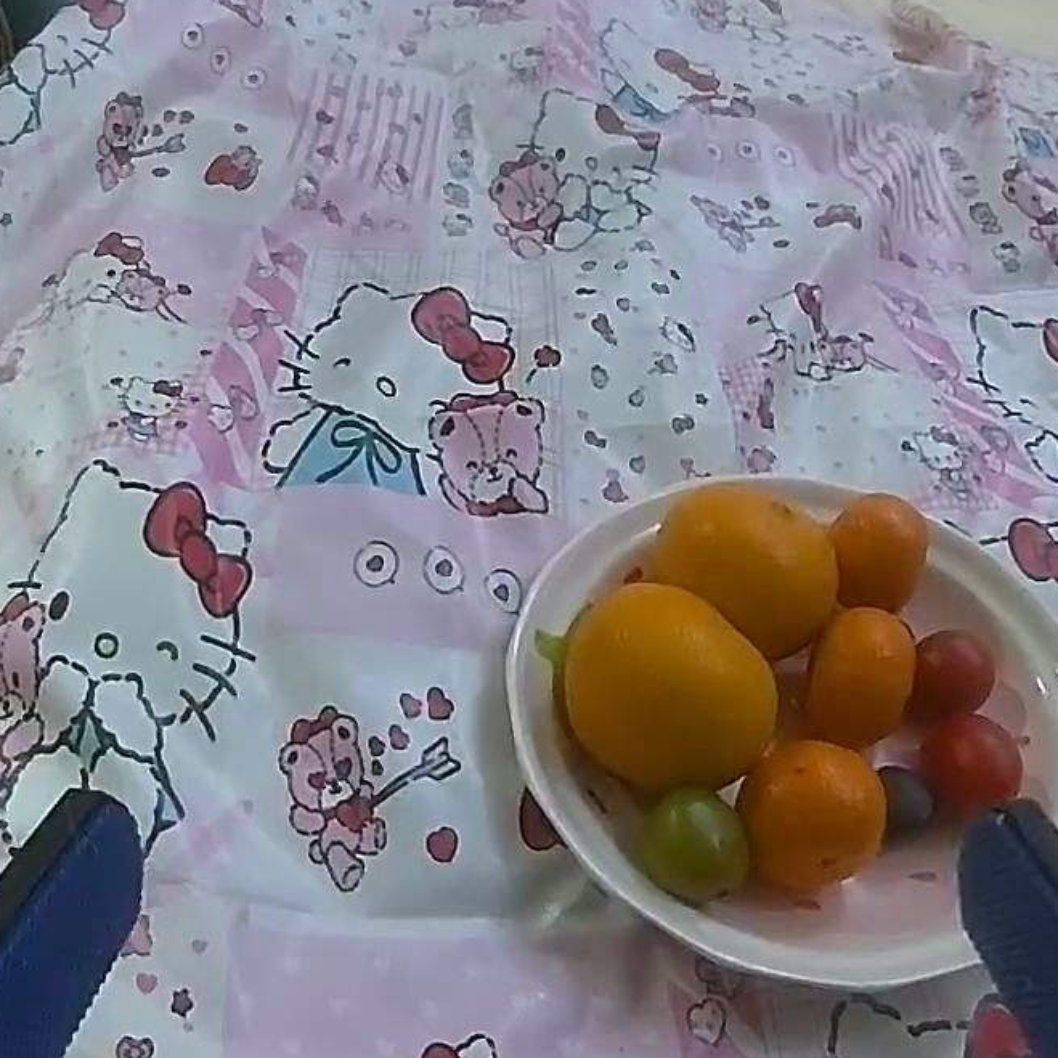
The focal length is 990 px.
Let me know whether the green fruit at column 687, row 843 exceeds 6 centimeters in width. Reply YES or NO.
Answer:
NO
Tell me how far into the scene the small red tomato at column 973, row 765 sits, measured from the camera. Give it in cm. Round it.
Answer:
28 centimeters or so.
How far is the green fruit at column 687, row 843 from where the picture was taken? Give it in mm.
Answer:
250 millimeters.
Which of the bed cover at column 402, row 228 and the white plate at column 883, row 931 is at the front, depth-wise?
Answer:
The white plate sits closer.
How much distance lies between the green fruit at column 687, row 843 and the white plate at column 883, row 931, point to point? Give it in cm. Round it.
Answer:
Just about 7 centimeters.
